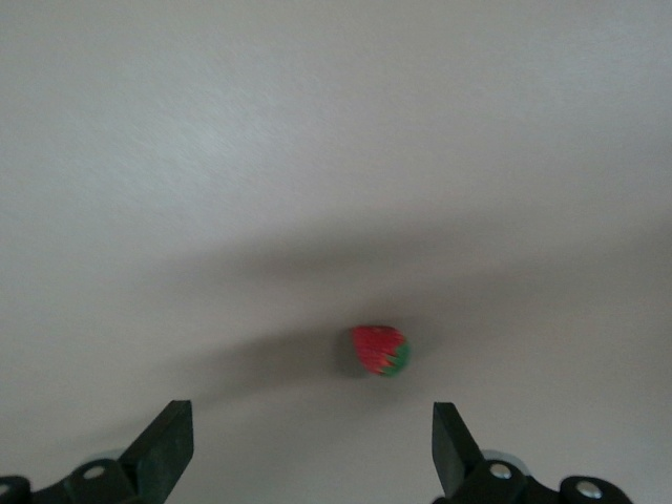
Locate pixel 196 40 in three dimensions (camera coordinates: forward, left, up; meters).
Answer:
(0.226, 0.080, 0.121)

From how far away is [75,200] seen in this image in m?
0.23

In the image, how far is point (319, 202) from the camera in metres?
0.25

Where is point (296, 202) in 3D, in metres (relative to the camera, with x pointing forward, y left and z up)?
(0.248, 0.026, 0.033)

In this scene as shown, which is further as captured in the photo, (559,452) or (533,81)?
(559,452)

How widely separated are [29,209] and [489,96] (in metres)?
0.28

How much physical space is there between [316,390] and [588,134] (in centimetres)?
24.9

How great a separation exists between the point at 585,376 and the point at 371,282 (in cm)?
18.1

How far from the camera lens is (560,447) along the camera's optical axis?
1.002 ft

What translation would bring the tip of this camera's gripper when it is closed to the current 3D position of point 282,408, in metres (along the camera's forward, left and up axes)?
(0.103, 0.027, -0.038)

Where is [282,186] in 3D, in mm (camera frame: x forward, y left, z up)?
(245, 34, 42)

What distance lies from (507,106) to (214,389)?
25.9cm

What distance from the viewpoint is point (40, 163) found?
0.22m

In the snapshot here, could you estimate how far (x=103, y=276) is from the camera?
0.24 meters

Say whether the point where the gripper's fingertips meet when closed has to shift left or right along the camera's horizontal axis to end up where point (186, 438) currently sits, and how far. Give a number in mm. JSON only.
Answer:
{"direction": "left", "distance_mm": 44}

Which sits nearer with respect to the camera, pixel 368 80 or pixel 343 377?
pixel 368 80

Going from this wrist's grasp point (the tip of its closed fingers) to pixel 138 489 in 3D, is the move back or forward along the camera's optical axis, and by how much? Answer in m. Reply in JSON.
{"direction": "back", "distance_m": 0.055}

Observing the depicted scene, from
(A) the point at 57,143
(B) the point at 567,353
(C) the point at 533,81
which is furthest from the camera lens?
(B) the point at 567,353

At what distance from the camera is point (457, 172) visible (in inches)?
10.25

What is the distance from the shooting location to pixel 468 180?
0.860 feet

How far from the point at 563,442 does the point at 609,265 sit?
0.14 metres

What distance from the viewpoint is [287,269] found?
253mm

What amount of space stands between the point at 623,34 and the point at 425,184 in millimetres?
164

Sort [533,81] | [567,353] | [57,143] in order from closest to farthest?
[57,143], [533,81], [567,353]

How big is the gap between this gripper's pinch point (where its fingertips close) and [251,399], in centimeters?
11.3

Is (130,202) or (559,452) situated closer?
(130,202)

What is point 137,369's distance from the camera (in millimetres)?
248
